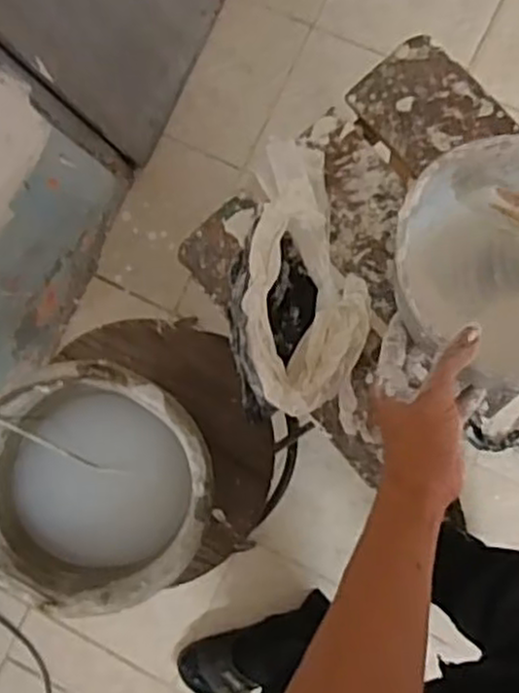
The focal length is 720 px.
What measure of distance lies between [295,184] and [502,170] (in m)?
0.16

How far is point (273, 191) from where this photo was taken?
57.4 cm

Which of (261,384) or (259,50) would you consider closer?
(261,384)

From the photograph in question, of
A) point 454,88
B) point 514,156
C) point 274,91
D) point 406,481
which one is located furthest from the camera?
point 274,91

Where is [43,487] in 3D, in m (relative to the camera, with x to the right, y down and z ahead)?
(-0.242, 0.157, 0.819)

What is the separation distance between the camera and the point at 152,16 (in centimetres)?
107.6

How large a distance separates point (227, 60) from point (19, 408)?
81.9 centimetres

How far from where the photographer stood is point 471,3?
119.9cm

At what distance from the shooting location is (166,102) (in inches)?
49.31

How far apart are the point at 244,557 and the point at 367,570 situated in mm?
848

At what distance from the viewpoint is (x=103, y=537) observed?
0.89 meters

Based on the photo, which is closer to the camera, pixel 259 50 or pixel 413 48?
pixel 413 48

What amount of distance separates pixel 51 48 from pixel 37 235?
0.967 ft

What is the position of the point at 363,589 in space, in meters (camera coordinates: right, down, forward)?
(0.059, 0.137, 0.414)

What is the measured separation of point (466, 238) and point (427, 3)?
84.0cm

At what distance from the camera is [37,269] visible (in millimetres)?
1143

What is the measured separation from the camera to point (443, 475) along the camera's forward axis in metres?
0.46

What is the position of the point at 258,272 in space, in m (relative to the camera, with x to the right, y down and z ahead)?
(-0.001, -0.057, 0.547)

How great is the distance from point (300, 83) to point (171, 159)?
26.7 cm

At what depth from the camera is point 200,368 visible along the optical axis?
87.7 cm

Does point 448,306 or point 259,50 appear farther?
point 259,50

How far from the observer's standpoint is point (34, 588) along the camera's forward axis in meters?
0.71

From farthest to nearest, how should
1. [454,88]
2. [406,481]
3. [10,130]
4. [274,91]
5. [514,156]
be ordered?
1. [274,91]
2. [10,130]
3. [454,88]
4. [514,156]
5. [406,481]
